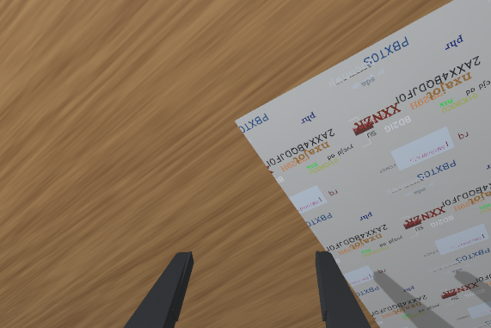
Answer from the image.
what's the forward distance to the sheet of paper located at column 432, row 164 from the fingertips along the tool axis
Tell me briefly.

Approx. 8.0 centimetres.

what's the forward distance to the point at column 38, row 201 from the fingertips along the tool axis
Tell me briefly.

Approx. 8.4 centimetres.

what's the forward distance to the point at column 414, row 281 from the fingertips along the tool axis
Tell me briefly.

Approx. 7.6 centimetres.

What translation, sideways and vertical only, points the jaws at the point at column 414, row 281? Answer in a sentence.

The move is 11.9 centimetres to the right and 12.0 centimetres down.

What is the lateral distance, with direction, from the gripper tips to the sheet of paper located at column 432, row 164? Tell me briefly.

Close to 10.8 centimetres to the right.

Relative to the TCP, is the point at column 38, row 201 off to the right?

No.

